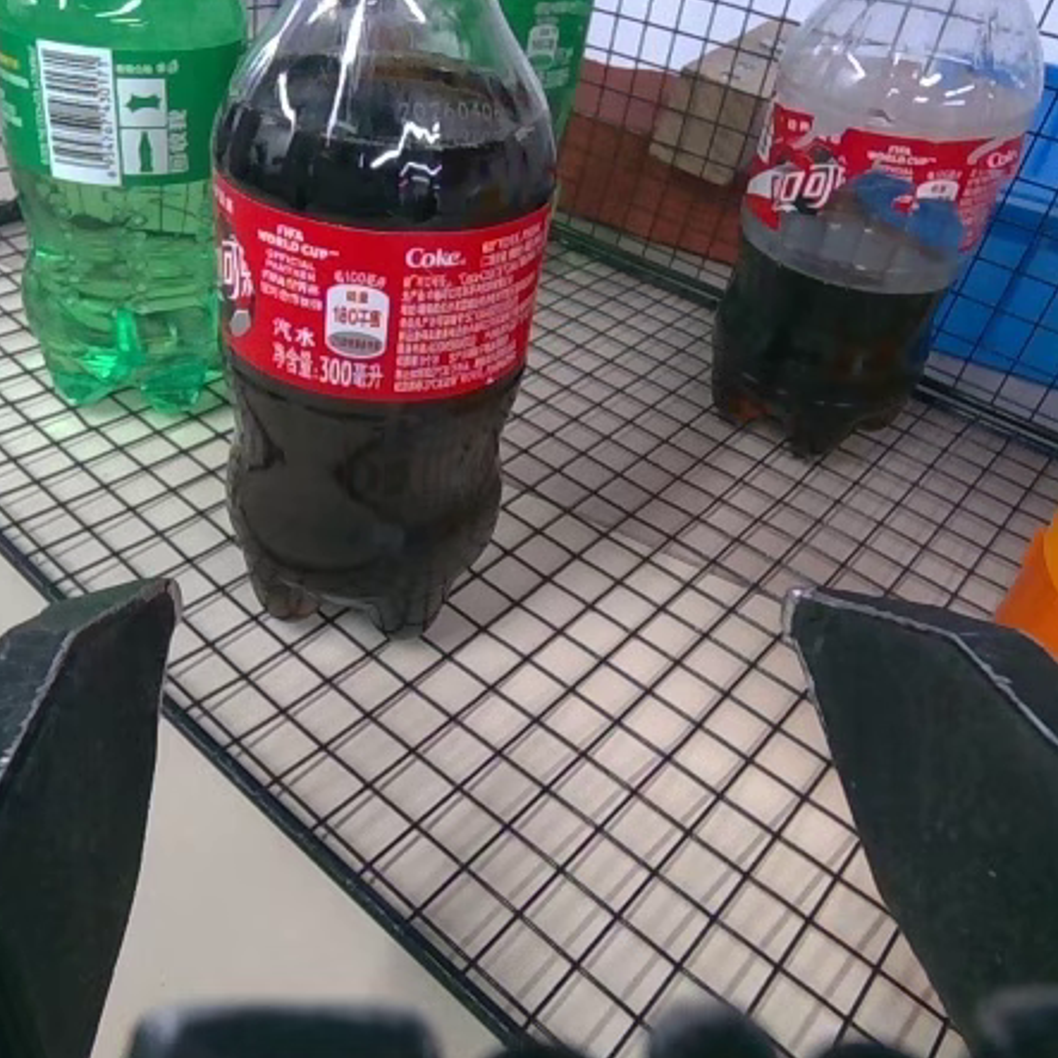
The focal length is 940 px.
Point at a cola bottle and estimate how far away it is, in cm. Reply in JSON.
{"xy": [383, 149], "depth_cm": 16.0}
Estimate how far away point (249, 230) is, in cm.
17.0
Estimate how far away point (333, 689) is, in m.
0.215
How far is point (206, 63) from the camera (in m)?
0.229
